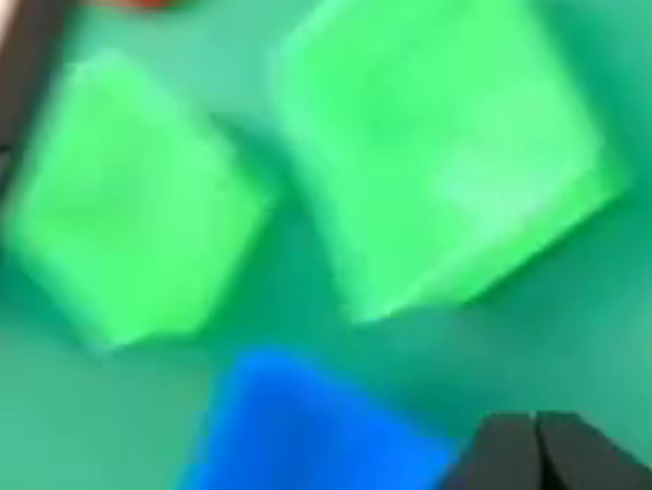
What depth does the camera see the spot at pixel (544,266) at, in millimeters? Digits only.
Answer:
435
If I'm looking through this camera, how far away is the spot at pixel (200,405), in millimeters? Digits only.
Answer:
569
Calculate the distance from the spot at pixel (544,266) to the spot at pixel (633,210). Report lengths in millimeters. Digits only.
Answer:
45
Tell me how far into the scene the spot at pixel (362,120) sits, measured from the camera. Report lengths in millimeters. Digits only.
Answer:
501
Of the two, the spot at pixel (600,21) and the spot at pixel (134,382), which one is farther back?
Answer:
spot at pixel (134,382)
